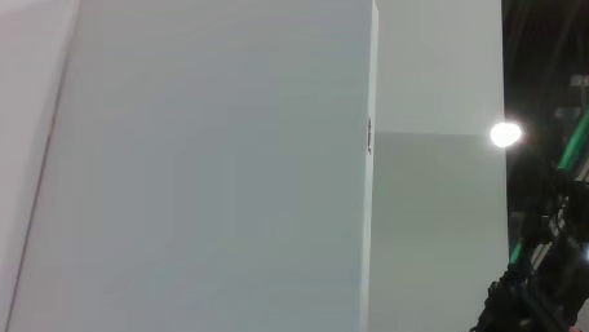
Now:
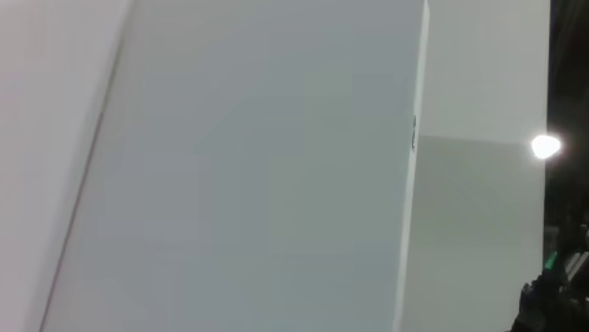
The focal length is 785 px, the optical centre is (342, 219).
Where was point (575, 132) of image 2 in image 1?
[534, 118]
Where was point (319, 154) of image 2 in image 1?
[276, 163]
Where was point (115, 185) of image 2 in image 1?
[70, 206]
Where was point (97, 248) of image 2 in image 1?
[55, 272]
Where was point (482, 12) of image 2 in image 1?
[434, 6]
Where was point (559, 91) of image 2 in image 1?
[517, 78]
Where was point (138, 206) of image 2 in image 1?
[95, 226]
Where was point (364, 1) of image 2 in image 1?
[313, 6]
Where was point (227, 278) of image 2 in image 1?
[190, 294]
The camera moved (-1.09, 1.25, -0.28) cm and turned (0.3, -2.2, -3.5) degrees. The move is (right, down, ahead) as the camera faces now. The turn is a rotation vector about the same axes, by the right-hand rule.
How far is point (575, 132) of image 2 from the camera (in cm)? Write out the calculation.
In image 1: (534, 118)
Lens distortion: small
Corrected for the turn = (534, 118) rotated by (-0.3, 2.2, 3.5) degrees = (572, 134)
Parallax in x = 572 − 575 = -3 px, too small to triangulate
Estimated depth ≈ 415.6 cm
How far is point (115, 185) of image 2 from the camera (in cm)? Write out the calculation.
In image 1: (70, 206)
Lens distortion: small
Corrected for the turn = (70, 206) rotated by (-0.3, 2.2, 3.5) degrees = (105, 195)
Parallax in x = 105 − 115 = -10 px
Pixels from centre = 105 − 342 = -237 px
Depth = (focal length × move right − pixels from centre × move ahead) ÷ parallax = (785 × (-1.09) − (-237) × (-0.28)) ÷ (-10) = (-855.65 − 66.36) ÷ (-10) = -922.01 ÷ (-10) = 92.2 cm
